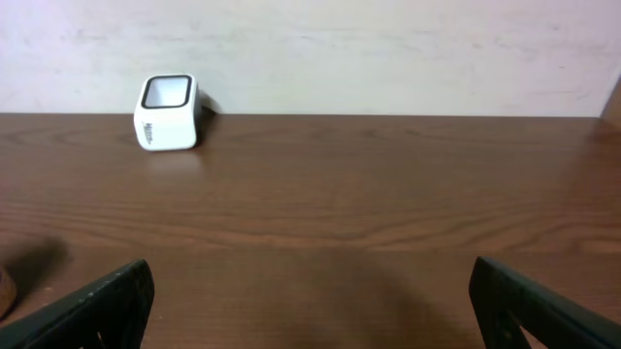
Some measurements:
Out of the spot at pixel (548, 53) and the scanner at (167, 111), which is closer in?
The scanner at (167, 111)
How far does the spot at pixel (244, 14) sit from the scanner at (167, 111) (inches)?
8.0 inches
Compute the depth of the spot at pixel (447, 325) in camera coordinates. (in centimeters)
25.0 centimeters
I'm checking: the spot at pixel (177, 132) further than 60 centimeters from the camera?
No
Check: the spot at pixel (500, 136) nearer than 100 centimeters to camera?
Yes
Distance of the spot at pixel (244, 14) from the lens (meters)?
0.507 meters
